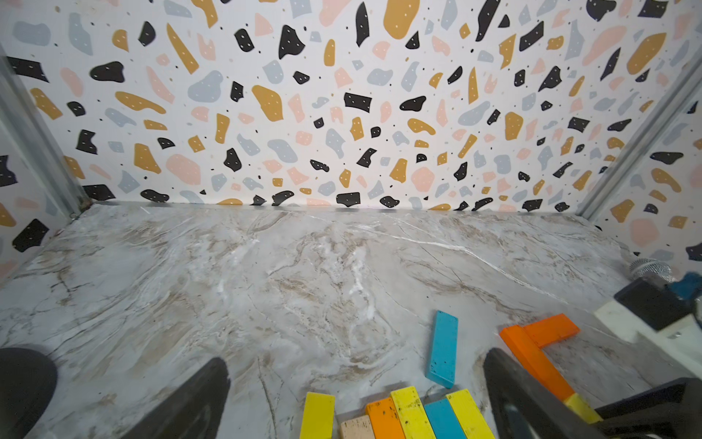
The distance from the surface at (113, 57) to the surface at (227, 196) is 25.3 centimetres.
Compared with the surface at (131, 303), the surface at (576, 142) is farther from the lens by 24.8 centimetres.
Measured from the camera, the surface at (303, 56) is 40.3 centimetres away.
The estimated distance from the surface at (576, 142) to the surface at (248, 67) is 71.3 centimetres.
In the comparison between the surface at (227, 196) and the surface at (113, 57), the closer to the camera is the surface at (113, 57).
The camera sees the surface at (198, 351) at a depth of 28.6 centimetres.
The depth of the surface at (248, 67) is 39.9 centimetres.
